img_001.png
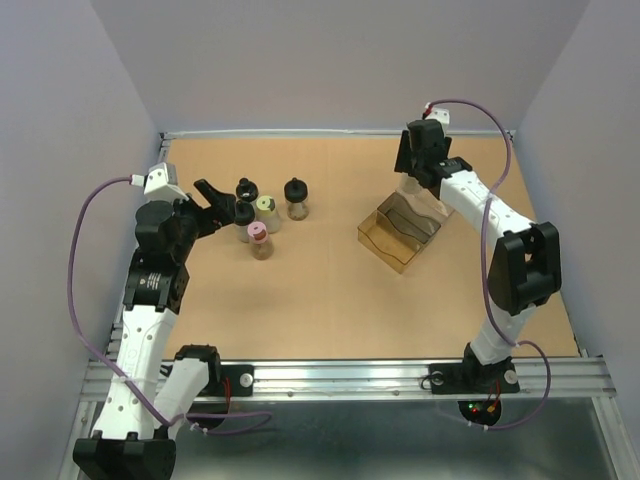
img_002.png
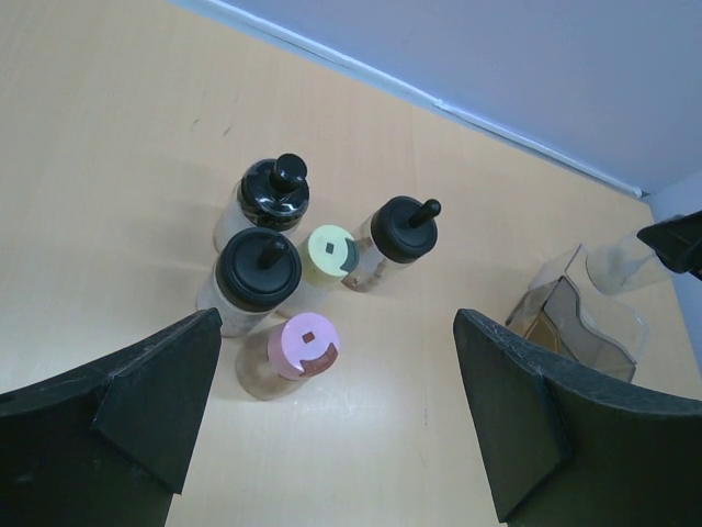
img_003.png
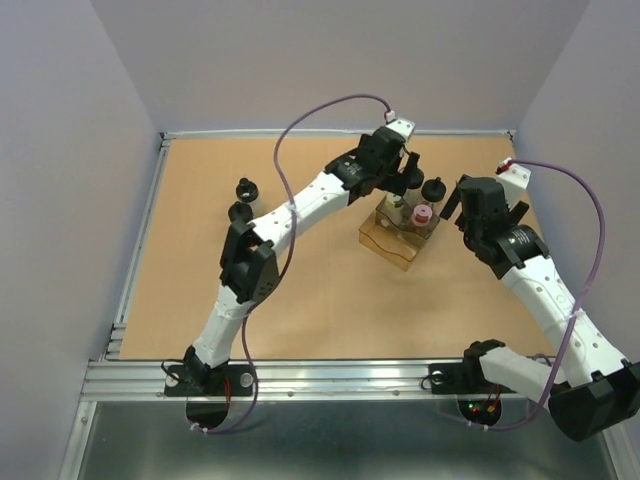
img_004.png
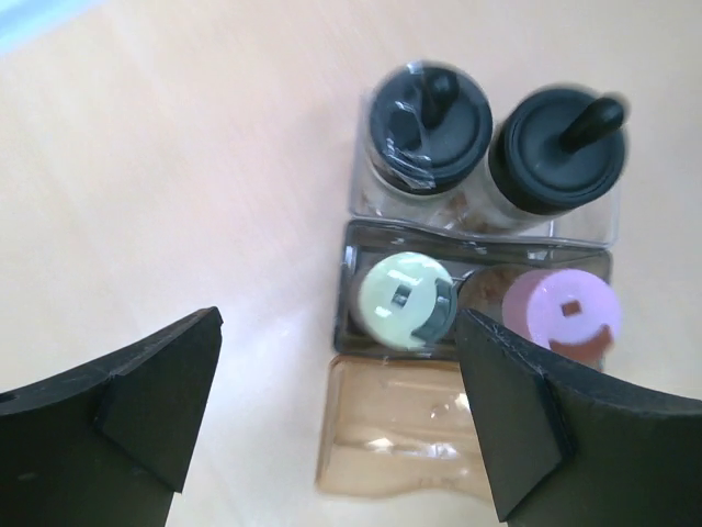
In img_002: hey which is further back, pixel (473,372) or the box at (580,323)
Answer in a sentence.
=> The box at (580,323) lies farther out.
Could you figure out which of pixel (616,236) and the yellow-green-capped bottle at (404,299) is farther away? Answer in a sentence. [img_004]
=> Pixel (616,236) is the more distant one.
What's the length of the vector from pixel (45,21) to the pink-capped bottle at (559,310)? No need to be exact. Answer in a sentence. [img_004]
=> I'd say 435 mm.
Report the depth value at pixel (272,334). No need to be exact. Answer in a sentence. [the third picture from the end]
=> Pixel (272,334) sits about 323 mm away.
